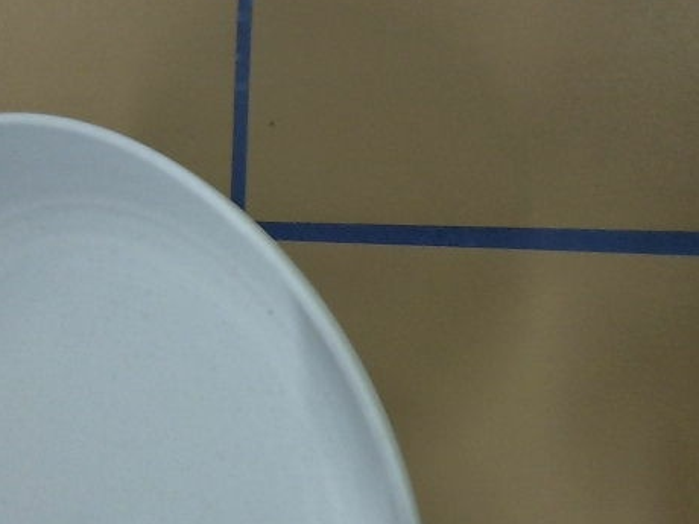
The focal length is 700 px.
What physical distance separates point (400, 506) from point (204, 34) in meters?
0.31

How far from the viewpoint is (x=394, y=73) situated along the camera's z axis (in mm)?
340

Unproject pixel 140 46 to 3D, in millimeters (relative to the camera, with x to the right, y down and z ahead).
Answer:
(-122, -127, 411)

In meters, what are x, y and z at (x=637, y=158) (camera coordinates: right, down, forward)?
(0.121, -0.043, 0.291)

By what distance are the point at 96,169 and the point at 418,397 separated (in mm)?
203

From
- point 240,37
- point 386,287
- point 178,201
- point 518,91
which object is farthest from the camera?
point 240,37

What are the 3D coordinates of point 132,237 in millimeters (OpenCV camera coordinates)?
(-56, -6, 184)

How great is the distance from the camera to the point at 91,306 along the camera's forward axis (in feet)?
0.63

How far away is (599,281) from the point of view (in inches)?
11.74

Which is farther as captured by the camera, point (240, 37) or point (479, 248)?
point (240, 37)

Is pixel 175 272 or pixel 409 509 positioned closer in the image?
pixel 409 509

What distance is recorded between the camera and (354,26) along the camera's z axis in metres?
0.35

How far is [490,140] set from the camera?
31.9 centimetres

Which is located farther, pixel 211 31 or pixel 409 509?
pixel 211 31

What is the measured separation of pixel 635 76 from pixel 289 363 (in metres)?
0.20

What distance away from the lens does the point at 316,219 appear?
36.0 centimetres

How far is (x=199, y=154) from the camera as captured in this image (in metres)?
0.39

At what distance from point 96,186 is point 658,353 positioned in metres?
0.23

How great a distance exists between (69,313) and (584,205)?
21.1 cm

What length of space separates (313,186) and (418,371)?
0.11 m

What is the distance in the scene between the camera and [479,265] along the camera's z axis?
0.32m

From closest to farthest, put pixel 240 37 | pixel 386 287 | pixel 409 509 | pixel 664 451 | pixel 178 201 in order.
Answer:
pixel 409 509 → pixel 178 201 → pixel 664 451 → pixel 386 287 → pixel 240 37

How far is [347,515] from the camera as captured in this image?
17.1 centimetres
